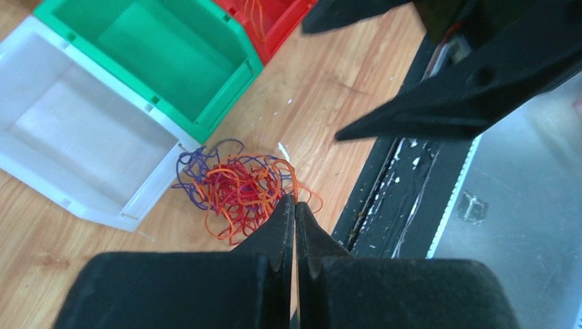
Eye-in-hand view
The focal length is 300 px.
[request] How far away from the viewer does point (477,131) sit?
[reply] About 0.162 metres
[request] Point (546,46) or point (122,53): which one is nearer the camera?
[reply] Point (546,46)
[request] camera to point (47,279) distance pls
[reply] About 0.321 metres
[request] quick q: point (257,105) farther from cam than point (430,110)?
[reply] Yes
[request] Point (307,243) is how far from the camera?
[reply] About 0.088 metres
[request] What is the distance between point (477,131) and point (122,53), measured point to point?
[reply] About 0.373 metres
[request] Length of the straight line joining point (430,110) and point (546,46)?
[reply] About 0.051 metres
